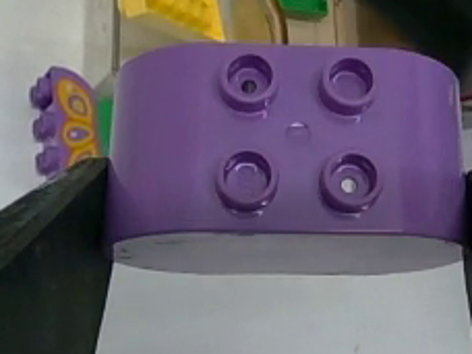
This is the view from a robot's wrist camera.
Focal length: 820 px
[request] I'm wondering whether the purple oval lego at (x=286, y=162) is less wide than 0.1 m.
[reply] Yes
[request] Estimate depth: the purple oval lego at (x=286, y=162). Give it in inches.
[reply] 5.0
